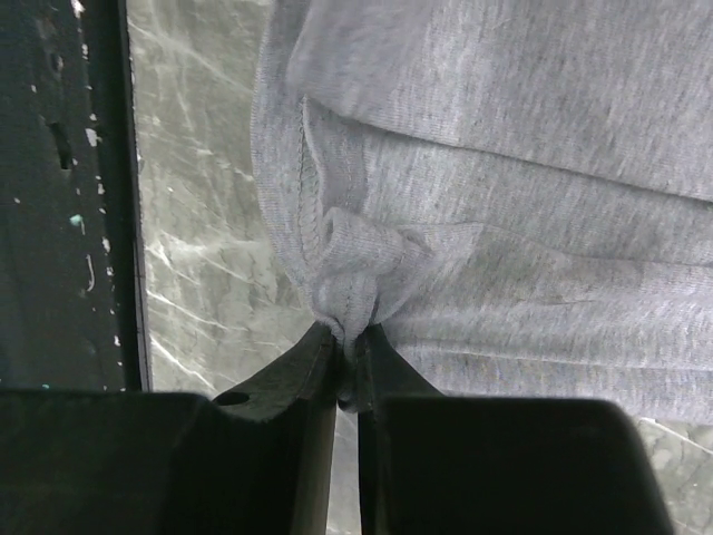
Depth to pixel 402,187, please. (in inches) about 5.3 inches
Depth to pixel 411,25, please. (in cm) about 11.7 centimeters
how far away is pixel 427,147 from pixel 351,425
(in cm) about 10.4 centimeters
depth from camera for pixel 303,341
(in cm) about 11.0 centimeters
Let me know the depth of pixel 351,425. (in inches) about 1.6 inches
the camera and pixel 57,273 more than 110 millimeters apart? yes
